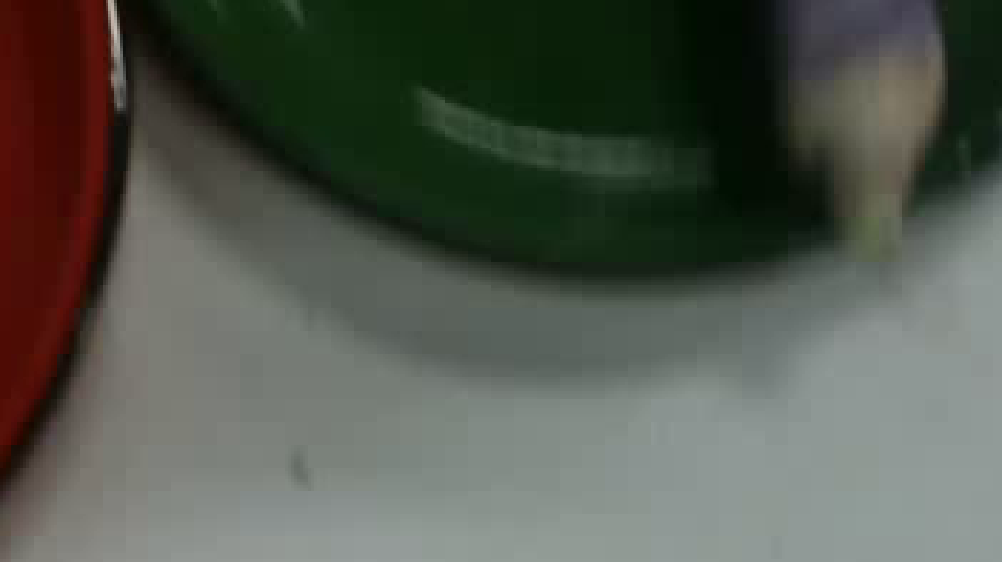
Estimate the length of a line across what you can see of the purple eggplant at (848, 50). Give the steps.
Real size ~ 2.9 cm
Endpoints: (779, 54), (944, 46)
Size in the image = sqrt((944 - 779)**2 + (54 - 46)**2) = 165 px
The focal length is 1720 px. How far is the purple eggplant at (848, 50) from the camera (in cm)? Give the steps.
Depth = focal length * real size / size in the image = 1720 * 2.9 / 165 = 30.2 cm
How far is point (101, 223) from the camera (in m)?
0.34
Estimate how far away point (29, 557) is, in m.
0.36
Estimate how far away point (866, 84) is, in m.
0.31
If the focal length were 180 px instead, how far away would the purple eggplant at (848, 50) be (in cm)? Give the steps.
Depth = focal length * real size / size in the image = 180 * 2.9 / 165 = 3.2 cm
